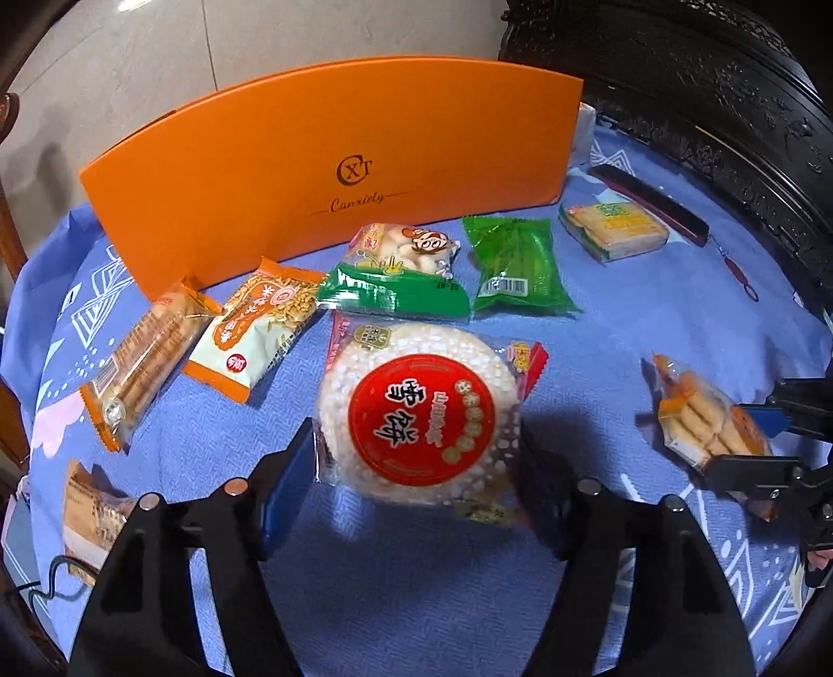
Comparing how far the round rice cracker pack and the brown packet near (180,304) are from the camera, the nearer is the round rice cracker pack.
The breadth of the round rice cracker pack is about 7 centimeters.
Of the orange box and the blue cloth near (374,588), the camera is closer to the blue cloth.
